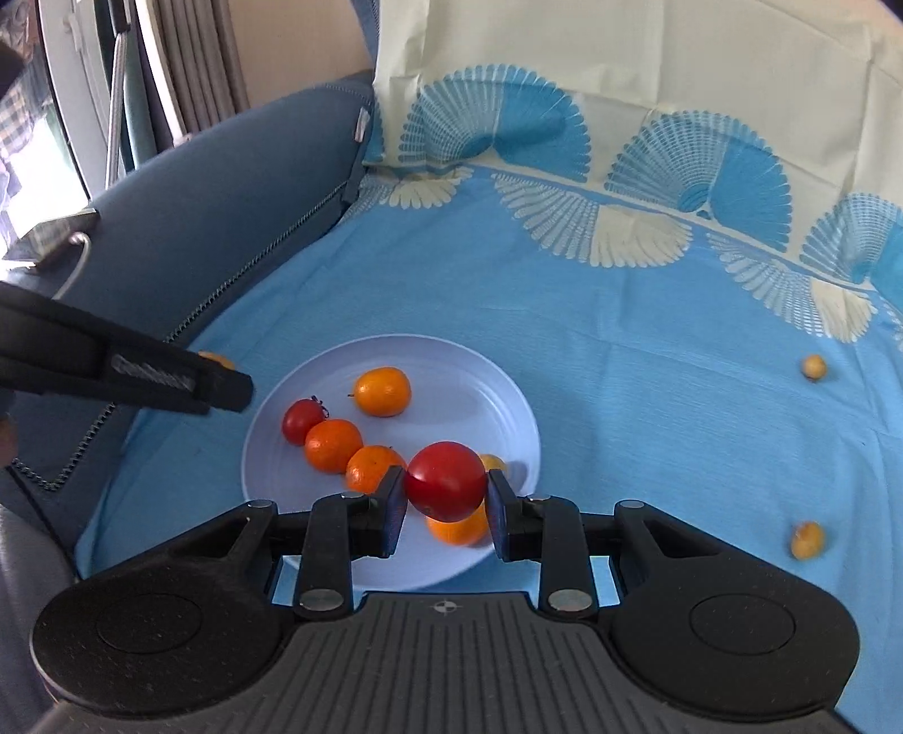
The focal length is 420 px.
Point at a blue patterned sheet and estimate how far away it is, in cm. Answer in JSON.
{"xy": [621, 339], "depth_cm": 34.8}
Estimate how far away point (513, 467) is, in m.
0.26
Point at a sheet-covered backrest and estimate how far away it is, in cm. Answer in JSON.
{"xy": [621, 74], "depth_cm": 38.7}
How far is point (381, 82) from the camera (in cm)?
47.7
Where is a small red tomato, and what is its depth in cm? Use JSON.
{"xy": [303, 421], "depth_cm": 27.5}
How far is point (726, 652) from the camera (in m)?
0.04
